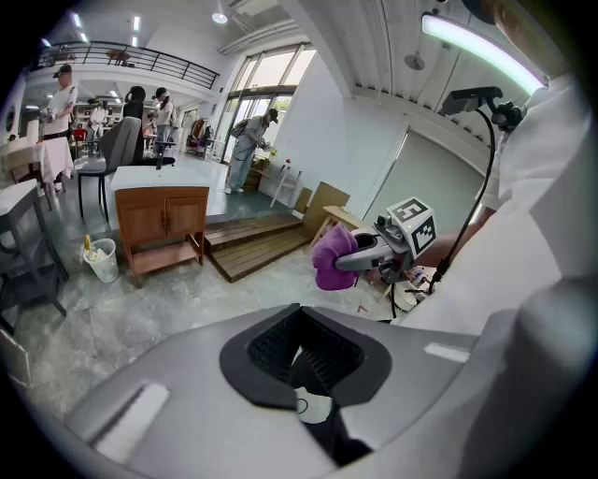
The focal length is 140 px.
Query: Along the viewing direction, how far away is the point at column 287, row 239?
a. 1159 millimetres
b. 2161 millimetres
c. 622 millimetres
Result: b
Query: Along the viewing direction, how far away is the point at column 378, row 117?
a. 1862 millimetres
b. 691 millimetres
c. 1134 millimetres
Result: a
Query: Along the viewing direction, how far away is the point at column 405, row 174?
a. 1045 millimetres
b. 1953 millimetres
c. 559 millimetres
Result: b
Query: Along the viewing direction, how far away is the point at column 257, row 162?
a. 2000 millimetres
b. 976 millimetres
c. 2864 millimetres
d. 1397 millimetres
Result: c
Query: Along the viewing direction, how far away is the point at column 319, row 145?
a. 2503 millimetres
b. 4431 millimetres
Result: a
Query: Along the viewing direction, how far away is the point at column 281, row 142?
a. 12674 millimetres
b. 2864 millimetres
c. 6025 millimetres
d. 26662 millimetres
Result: b
